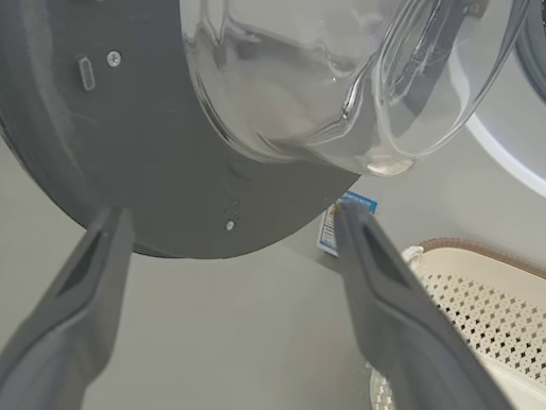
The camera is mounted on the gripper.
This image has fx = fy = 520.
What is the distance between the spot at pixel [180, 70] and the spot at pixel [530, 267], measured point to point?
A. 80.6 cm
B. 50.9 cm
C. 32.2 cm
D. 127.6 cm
B
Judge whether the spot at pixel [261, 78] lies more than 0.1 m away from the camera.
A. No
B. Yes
B
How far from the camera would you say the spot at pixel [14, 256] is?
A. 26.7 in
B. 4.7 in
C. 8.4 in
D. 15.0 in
A
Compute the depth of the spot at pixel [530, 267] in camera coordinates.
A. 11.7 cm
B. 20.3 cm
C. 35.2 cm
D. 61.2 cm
D
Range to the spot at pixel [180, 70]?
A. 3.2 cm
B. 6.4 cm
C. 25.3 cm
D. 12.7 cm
C
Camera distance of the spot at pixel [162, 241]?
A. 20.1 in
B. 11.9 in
B
